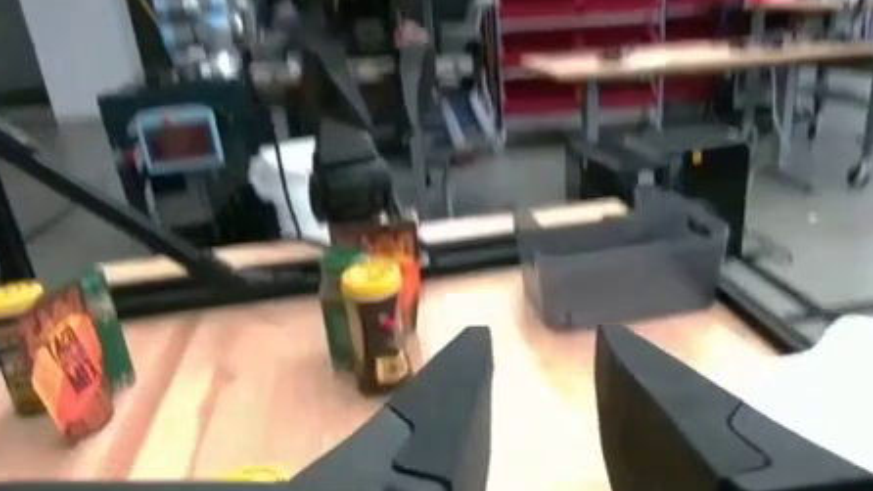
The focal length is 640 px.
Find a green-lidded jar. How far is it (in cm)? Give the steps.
Position in the image: (341, 257)
Edge pixels: (332, 362), (344, 247)
Size in pixels = sqrt((344 - 332)**2 + (362 - 247)**2) = 116 px
Real size ~ 10.8 cm
Distance = focal length * real size / size in pixels = 640 * 10.8 / 116 = 59.6 cm
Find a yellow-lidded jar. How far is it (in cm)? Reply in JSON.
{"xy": [4, 304], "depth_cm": 50.1}
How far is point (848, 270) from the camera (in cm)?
256.1
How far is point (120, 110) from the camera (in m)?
2.450
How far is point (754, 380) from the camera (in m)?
0.448
